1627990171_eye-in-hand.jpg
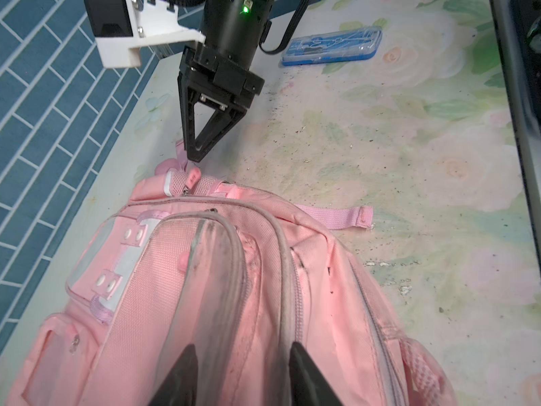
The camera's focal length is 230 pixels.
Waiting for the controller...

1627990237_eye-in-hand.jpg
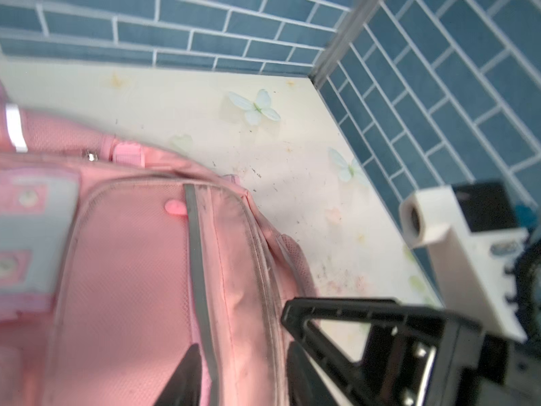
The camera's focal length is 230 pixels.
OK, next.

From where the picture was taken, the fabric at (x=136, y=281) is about 16.5 cm away.
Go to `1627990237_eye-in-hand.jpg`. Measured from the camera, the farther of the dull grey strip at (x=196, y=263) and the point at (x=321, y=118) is the point at (x=321, y=118).
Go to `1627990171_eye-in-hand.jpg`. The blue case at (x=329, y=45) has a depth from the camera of 41.3 cm.
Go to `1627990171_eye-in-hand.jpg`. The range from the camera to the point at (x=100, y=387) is 17.5 cm.
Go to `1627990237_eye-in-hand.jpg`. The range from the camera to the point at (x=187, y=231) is 20.2 cm.
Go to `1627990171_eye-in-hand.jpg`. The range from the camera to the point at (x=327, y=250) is 19.0 cm.
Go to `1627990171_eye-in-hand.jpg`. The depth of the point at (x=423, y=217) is 25.6 cm.
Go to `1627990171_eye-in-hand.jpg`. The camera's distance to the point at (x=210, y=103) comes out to 23.8 cm.
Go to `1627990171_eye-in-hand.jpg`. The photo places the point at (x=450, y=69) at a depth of 33.5 cm.
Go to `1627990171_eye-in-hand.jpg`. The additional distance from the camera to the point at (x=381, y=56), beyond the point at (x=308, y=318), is 23.2 cm.
